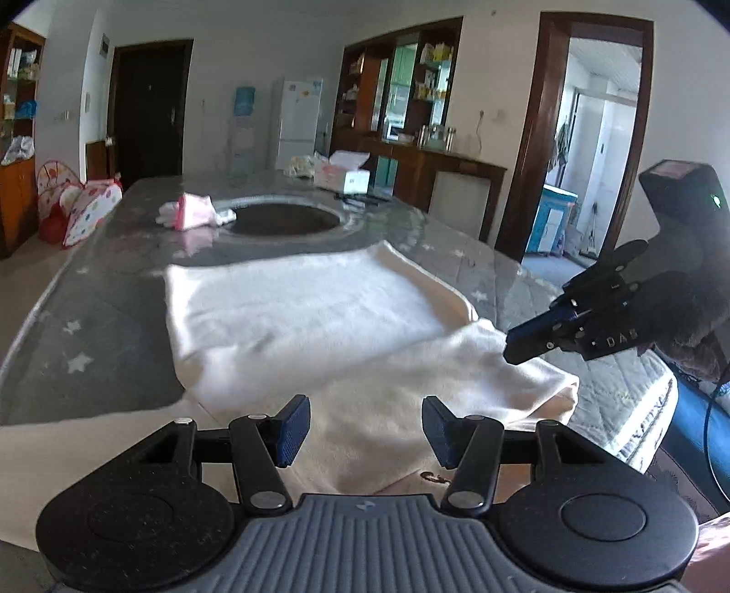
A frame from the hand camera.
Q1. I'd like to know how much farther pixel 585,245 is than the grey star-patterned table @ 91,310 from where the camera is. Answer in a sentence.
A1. Pixel 585,245 is 10.4 feet farther back.

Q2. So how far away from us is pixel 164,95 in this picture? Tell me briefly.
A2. Close to 9.6 feet.

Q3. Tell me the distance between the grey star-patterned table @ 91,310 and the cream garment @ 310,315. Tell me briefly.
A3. Just about 0.7 feet.

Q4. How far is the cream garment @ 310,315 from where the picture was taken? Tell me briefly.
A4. Maybe 1.0 feet.

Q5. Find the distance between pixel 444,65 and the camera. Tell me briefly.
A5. Somewhere near 8.0 feet.

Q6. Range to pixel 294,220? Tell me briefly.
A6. 1.9 feet or so.

